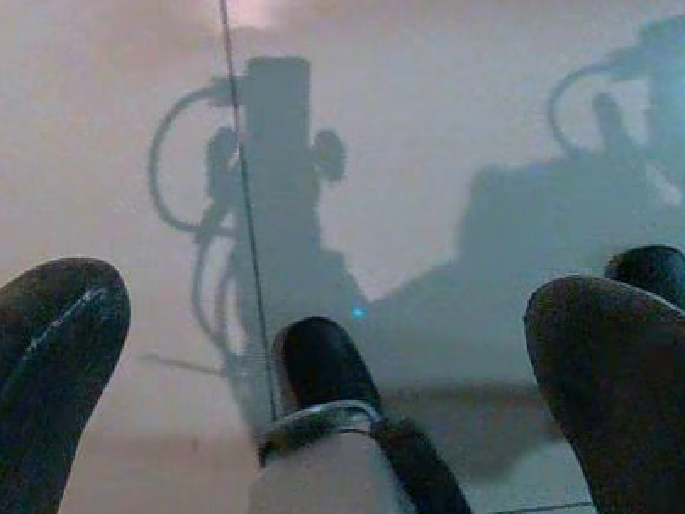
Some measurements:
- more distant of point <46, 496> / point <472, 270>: point <472, 270>
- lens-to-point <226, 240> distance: 60.4 centimeters
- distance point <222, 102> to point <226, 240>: 12.2 centimeters
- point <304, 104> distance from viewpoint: 60.1 centimeters
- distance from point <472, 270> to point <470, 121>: 13.2 centimeters
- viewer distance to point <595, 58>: 62.0 centimeters
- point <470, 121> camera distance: 61.4 centimeters
